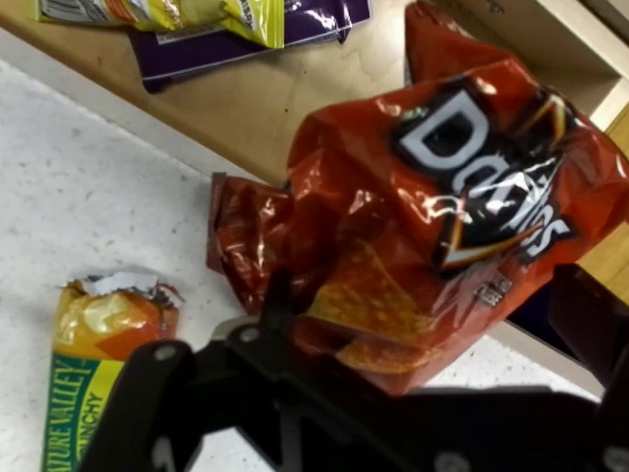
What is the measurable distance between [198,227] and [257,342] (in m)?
0.08

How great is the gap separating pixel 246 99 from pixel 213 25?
53 millimetres

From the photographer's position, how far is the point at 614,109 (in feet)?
0.83

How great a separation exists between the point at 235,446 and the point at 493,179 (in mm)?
177

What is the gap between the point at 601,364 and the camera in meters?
0.13

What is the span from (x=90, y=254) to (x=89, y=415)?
0.195 feet

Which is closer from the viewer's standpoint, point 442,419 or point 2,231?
point 442,419

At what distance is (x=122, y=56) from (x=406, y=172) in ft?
0.83

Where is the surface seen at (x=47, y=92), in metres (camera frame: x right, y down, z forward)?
(-0.089, -0.048, 0.165)

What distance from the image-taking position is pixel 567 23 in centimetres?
23.9

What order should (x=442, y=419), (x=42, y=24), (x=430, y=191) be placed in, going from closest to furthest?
(x=442, y=419), (x=430, y=191), (x=42, y=24)

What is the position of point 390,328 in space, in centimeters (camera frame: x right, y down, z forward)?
(2.3, 2.7, 14.1)

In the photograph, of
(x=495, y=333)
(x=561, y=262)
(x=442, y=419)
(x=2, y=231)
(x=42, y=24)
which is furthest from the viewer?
(x=42, y=24)

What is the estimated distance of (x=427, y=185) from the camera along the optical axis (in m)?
0.12

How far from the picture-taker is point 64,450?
18.3 centimetres

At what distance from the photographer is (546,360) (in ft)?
0.78

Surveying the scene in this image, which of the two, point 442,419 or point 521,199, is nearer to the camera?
point 442,419

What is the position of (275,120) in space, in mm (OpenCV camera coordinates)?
(-26, -78, 326)

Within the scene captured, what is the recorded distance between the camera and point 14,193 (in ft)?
0.58

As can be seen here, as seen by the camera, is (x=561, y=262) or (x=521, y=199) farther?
(x=561, y=262)

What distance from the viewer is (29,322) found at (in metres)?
0.20

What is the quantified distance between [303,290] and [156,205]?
70 mm

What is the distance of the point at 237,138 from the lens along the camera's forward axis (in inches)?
12.93
